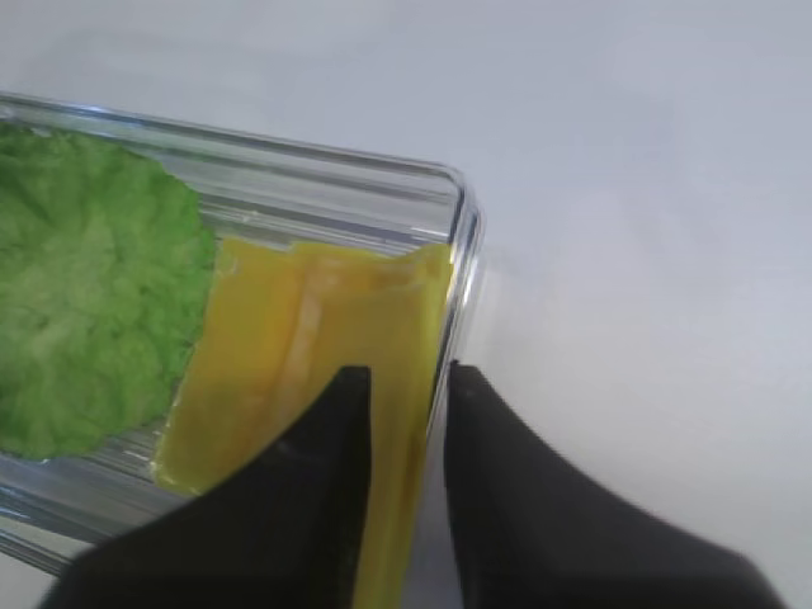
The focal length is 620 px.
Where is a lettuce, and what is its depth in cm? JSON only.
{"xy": [108, 246], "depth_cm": 22.9}
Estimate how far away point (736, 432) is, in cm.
20.0
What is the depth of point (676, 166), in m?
0.22
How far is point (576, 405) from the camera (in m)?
0.21
